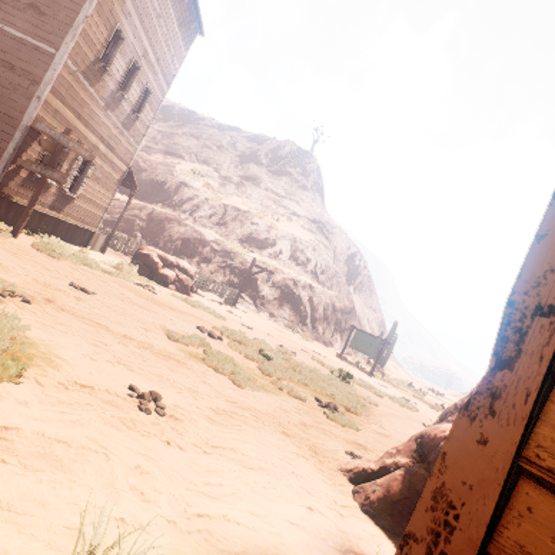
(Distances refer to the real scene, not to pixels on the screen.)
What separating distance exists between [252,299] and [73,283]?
62.6 ft

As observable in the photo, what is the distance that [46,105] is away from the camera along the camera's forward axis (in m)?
12.5

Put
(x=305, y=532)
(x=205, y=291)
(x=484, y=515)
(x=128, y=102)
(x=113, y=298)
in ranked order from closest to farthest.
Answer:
1. (x=484, y=515)
2. (x=305, y=532)
3. (x=113, y=298)
4. (x=128, y=102)
5. (x=205, y=291)

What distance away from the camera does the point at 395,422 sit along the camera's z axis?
12.4 m

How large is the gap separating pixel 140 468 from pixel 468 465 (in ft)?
9.63

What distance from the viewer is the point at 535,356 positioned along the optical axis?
41.0 inches

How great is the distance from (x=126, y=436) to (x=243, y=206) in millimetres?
36830

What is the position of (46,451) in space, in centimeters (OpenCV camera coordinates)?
(-155, 116, 311)

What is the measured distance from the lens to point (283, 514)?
3844 millimetres

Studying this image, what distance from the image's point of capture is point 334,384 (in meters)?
13.2

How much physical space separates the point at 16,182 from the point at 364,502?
12552 millimetres

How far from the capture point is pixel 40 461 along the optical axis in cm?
297

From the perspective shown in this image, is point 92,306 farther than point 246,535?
Yes

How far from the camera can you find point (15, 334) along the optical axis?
16.1 ft

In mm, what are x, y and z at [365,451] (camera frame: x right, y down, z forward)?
(1401, 2759, 7405)

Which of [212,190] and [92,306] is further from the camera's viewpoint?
[212,190]

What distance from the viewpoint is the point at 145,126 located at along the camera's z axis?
19696 millimetres

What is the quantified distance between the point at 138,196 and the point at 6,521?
38.0 meters

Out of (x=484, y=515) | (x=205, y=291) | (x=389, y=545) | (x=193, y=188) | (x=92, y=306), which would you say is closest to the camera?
(x=484, y=515)

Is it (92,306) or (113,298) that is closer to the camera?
(92,306)

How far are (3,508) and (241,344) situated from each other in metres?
10.7

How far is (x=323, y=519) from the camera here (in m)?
4.08

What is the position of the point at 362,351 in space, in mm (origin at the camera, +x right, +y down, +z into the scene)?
(5094, 4361, 27633)
